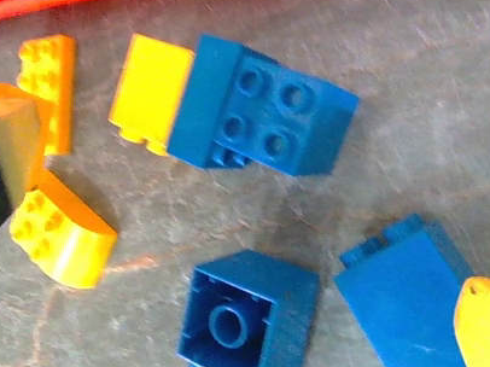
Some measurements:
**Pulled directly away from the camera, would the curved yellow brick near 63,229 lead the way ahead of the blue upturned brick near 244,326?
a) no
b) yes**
b)

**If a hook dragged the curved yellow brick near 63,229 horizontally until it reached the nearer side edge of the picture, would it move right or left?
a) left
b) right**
a)

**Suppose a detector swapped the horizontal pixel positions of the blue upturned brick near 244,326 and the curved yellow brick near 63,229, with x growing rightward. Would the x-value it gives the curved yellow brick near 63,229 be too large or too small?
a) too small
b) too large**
b)

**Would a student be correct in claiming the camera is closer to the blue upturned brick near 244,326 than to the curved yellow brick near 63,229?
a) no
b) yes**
b)

